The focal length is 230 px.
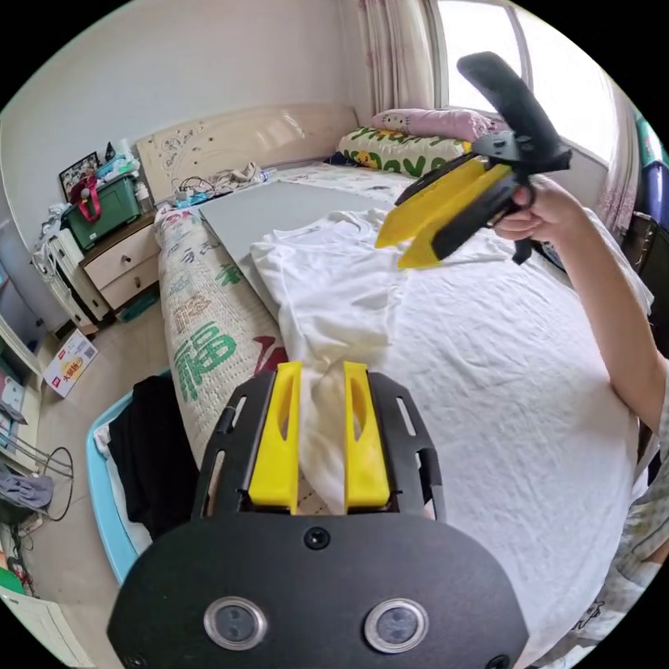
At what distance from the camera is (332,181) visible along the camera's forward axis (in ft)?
4.508

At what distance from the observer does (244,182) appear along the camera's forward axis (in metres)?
1.643

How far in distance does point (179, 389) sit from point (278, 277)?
0.927 feet

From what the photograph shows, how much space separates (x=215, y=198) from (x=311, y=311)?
1.641 metres

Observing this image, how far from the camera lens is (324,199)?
0.894 m

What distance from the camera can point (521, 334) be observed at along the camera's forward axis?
304 mm

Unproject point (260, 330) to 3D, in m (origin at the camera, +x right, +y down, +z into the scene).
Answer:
(-0.124, -0.009, 0.371)

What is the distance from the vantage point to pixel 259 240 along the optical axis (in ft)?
1.980

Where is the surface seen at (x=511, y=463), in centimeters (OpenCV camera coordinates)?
(19.6, 13.2, 17.7)

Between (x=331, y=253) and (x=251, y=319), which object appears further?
(x=331, y=253)

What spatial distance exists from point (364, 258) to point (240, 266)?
285 millimetres

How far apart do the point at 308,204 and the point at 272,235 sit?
403 mm

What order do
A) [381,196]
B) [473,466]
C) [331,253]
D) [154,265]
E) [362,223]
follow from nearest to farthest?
[473,466] < [331,253] < [362,223] < [381,196] < [154,265]

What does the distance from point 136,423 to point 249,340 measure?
0.498m

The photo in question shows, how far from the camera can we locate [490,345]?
0.292m

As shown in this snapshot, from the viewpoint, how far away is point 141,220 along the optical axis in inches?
52.17

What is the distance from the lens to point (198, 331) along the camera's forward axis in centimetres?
38.9

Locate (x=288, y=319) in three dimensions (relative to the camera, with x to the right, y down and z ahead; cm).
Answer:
(-7.1, -2.4, 35.4)

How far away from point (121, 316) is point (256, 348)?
205.8 cm

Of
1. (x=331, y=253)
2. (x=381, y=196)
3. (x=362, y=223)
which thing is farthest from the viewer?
(x=381, y=196)

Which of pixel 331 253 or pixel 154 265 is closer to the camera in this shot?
pixel 331 253

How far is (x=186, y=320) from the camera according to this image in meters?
0.430
